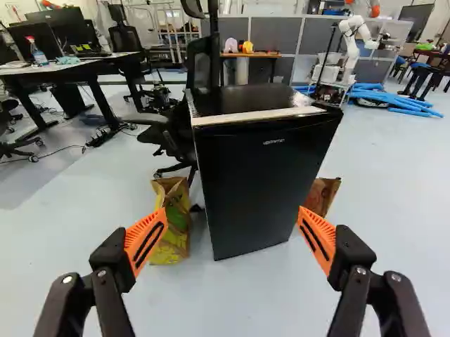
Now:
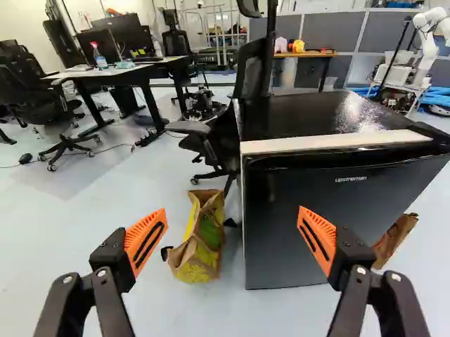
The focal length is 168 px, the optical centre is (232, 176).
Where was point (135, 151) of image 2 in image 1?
[86, 152]
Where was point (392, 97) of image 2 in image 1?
[327, 92]
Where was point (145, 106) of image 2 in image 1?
[94, 105]
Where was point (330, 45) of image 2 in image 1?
[275, 48]
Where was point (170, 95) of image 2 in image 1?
[122, 92]
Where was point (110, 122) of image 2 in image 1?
[53, 124]
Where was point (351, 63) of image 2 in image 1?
[293, 64]
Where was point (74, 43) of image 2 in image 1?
[3, 37]
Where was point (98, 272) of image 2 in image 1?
on the gripper
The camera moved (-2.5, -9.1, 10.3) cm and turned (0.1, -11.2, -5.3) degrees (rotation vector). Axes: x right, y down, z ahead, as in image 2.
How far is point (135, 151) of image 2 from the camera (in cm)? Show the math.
In image 1: (86, 152)
Lens distortion: small
With the camera's turn undone = (86, 152) rotated by (-0.1, 11.2, 5.3) degrees = (138, 145)
Shift in y = 145 − 151 = -6 px, too small to triangulate
Depth by eye ≈ 197.3 cm
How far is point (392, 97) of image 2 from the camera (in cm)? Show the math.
In image 1: (327, 92)
Lens distortion: too large to triangulate
Depth by eye ≈ 215.2 cm
